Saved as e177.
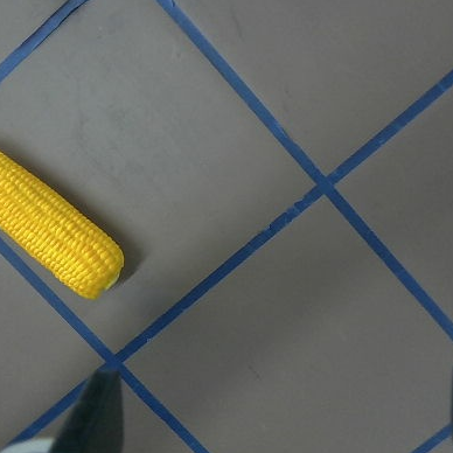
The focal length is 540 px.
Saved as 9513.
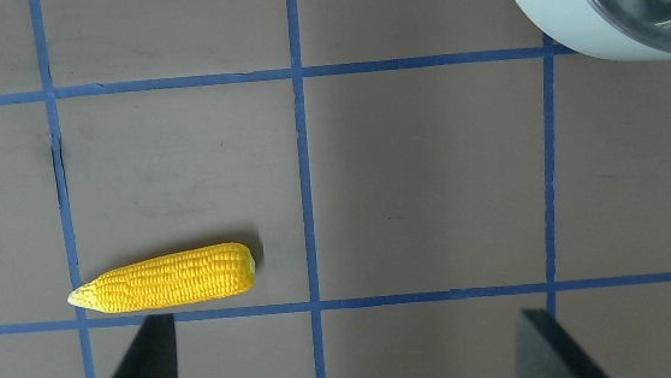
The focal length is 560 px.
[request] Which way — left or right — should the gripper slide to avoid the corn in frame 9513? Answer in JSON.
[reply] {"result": "right"}
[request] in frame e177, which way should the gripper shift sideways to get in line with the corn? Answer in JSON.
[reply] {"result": "left"}
